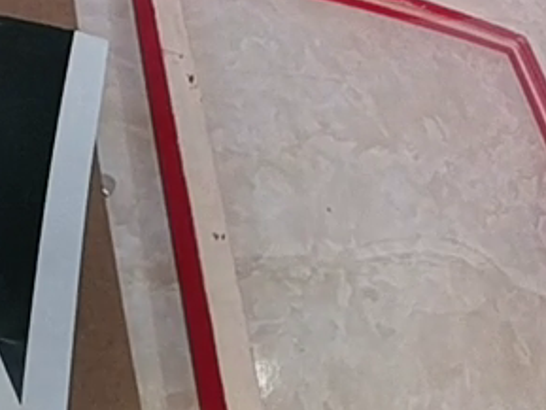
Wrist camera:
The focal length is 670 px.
Which is closer to the camera if you compare the spot at [293, 106] and the spot at [308, 290]? Reply in plain English. Answer: Looks like the spot at [308, 290].
Depth order question: does the spot at [433, 276] come after the spot at [271, 271] going away from the camera? Yes or no? Answer: Yes.
I want the one farther from the camera, the spot at [422, 239] or the spot at [545, 246]. Reply in plain English. Answer: The spot at [545, 246], it's more distant.
